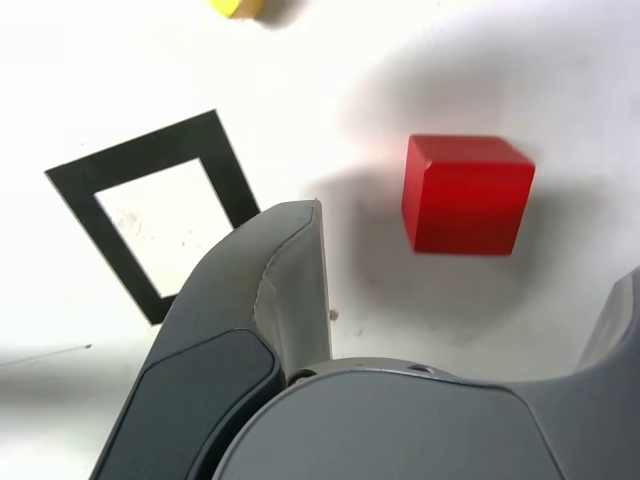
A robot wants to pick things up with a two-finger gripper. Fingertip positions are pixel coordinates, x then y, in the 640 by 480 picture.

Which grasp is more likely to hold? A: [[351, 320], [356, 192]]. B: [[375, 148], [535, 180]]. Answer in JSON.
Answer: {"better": "B", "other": "misses"}

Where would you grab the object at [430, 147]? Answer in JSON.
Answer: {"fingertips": [[364, 162], [521, 229]]}

